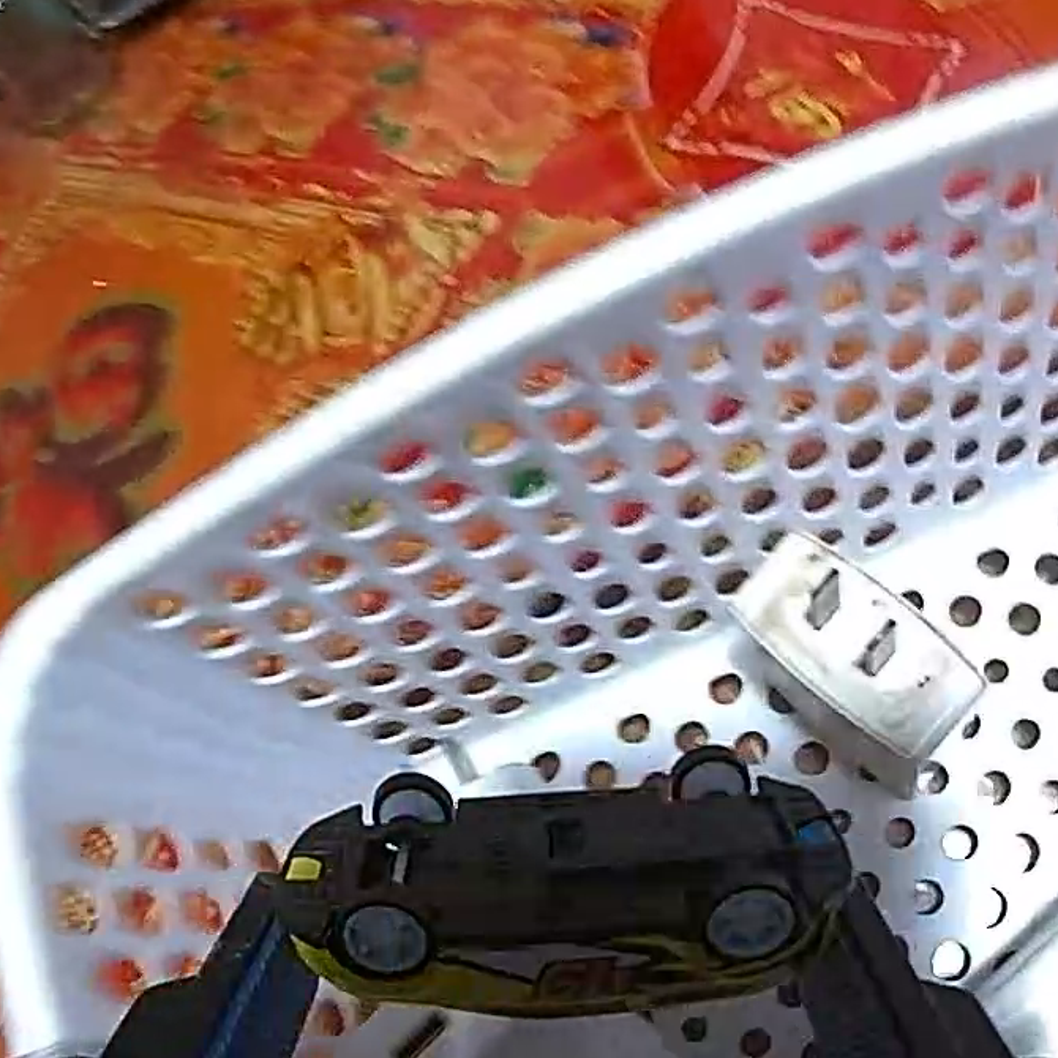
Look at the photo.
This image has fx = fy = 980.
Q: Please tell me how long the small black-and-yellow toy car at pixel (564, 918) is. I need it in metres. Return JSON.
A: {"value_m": 0.063}
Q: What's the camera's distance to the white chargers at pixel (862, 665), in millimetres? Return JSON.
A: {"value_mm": 166}
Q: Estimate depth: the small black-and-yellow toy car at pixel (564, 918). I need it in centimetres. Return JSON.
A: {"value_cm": 10.0}
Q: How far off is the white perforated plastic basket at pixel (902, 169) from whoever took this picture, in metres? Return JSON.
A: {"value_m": 0.118}
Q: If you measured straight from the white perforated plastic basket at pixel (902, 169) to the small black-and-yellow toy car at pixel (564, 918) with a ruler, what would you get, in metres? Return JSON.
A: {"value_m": 0.107}
